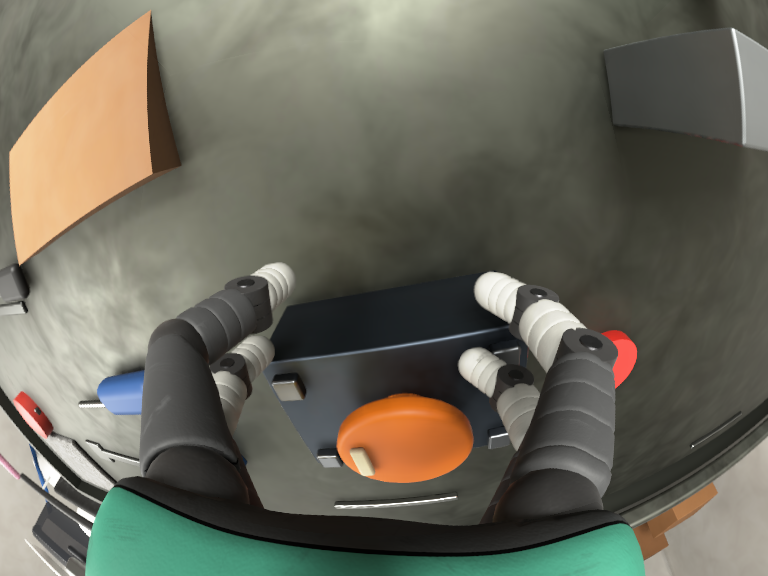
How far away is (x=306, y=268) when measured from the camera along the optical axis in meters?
0.193

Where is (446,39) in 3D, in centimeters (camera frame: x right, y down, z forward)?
(3.3, -13.1, 12.9)

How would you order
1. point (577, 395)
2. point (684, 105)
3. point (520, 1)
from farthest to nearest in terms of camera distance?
point (520, 1), point (684, 105), point (577, 395)

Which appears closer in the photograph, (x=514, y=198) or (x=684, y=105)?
(x=684, y=105)

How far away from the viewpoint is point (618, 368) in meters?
0.217

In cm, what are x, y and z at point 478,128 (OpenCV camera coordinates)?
(5.1, -8.7, 15.2)

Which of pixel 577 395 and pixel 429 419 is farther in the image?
pixel 429 419

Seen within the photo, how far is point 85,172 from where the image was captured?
13.5 cm

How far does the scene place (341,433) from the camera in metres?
0.139

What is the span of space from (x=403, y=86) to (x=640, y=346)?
0.291 meters

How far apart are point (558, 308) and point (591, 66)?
0.158m

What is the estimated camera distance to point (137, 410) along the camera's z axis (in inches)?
8.94

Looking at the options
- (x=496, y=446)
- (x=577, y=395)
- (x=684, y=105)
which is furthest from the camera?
(x=496, y=446)

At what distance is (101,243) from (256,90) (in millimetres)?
181

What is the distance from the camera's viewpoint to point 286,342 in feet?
0.543

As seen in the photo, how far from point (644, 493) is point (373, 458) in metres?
0.621

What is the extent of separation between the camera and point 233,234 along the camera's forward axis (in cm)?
18.3

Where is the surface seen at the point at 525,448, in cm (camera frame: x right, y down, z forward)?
(2.6, 3.0, 5.0)

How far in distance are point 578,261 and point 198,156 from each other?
0.255 metres

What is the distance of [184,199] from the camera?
17.1cm

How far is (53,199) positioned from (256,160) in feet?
0.607

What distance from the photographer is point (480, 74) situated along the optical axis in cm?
13.7

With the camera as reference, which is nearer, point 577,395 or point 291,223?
point 577,395
